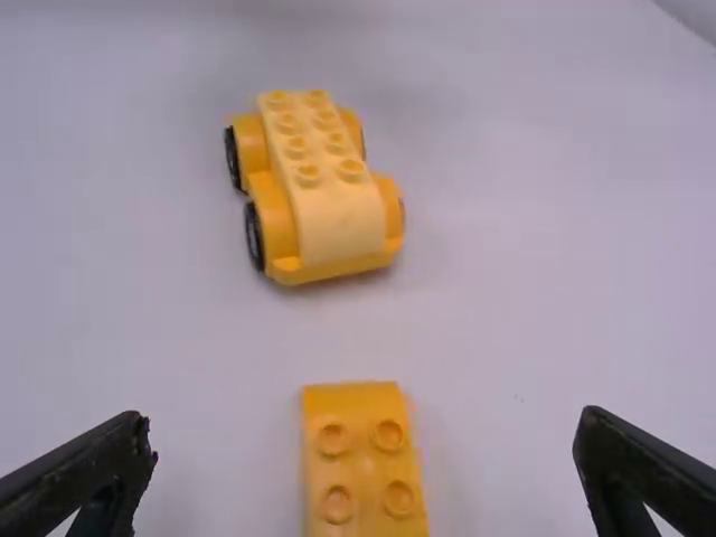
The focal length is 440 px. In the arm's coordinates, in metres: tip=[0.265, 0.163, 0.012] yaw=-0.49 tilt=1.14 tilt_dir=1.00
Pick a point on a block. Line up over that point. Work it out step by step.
Block: pixel (364, 473)
Going straight down, the gripper lands at: (341, 475)
Gap right in the picture ~ 0.006 m
Gap up in the picture ~ 0.001 m
Picture right, in the arm's axes = (cos(yaw), sin(yaw)) = (cos(-0.49), sin(-0.49)) = (0.882, -0.471)
Picture up, in the arm's axes = (-sin(yaw), cos(yaw)) = (0.471, 0.882)
Move = gap right * picture right + gap up * picture up = 0.006 * (0.882, -0.471) + 0.001 * (0.471, 0.882) = (0.006, -0.002) m
Target = tip + move = (0.265, 0.163) + (0.006, -0.002) = (0.271, 0.161) m
Distance to move = sqrt(0.006**2 + (-0.002)**2) = 0.006 m
Lined up before the move (within 0.02 m)? 0.006 < 0.02, so yes
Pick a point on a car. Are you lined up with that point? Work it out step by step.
Car: pixel (328, 213)
Going straight down, the gripper lands at: (341, 475)
Gap right in the picture ~ -0.009 m
Gap up in the picture ~ 0.086 m
Picture right, in the arm's axes = (cos(yaw), sin(yaw)) = (cos(-0.49), sin(-0.49)) = (0.882, -0.471)
Picture up, in the arm's axes = (-sin(yaw), cos(yaw)) = (0.471, 0.882)
Move = gap right * picture right + gap up * picture up = -0.009 * (0.882, -0.471) + 0.086 * (0.471, 0.882) = (0.033, 0.080) m
Target = tip + move = (0.265, 0.163) + (0.033, 0.080) = (0.298, 0.243) m
Distance to move = sqrt(0.033**2 + 0.080**2) = 0.087 m
Lined up (within 0.02 m)? 0.087 >= 0.02, so no
